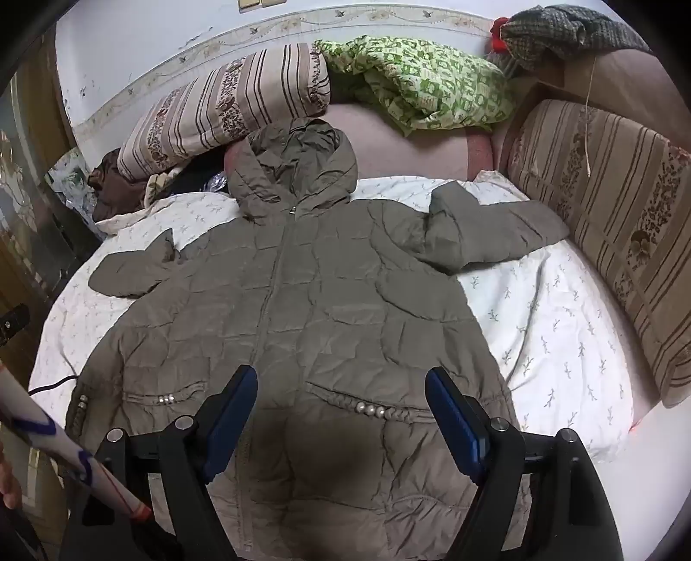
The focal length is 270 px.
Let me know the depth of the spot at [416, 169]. Looks like 63.6 cm.
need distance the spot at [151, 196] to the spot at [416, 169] Estimated: 82.1 cm.
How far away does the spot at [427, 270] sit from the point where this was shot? I'd estimate 35.9 cm.
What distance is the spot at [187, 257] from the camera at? Its depth is about 47.4 cm.
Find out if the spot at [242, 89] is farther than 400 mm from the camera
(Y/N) Y
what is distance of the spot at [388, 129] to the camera Depth: 59.2 cm.
